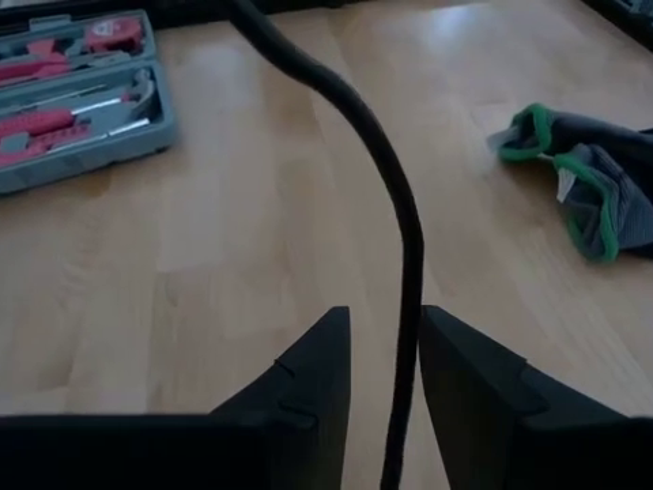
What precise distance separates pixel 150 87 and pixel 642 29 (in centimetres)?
49.3

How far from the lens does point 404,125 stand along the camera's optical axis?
379 mm

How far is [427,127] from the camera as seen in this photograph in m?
0.375

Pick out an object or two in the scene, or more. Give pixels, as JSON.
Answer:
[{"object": "thin black cord", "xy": [380, 136]}]

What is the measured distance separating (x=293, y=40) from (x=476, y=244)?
0.336 meters

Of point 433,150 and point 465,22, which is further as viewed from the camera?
point 465,22

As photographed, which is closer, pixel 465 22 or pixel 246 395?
pixel 246 395

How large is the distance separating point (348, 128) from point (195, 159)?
5.17 inches

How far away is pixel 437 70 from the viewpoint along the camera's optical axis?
0.433 metres

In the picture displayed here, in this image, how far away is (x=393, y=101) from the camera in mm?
403

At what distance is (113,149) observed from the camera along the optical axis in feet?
1.172

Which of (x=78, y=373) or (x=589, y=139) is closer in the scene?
(x=78, y=373)

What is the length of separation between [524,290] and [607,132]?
0.116m

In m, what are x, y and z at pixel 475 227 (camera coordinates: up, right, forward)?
(0.012, 0.102, 0.299)

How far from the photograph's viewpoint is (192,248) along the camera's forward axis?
12.00 inches

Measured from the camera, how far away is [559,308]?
0.836 ft

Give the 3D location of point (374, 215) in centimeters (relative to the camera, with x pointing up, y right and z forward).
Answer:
(2.1, 3.4, 31.2)

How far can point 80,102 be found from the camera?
403 millimetres
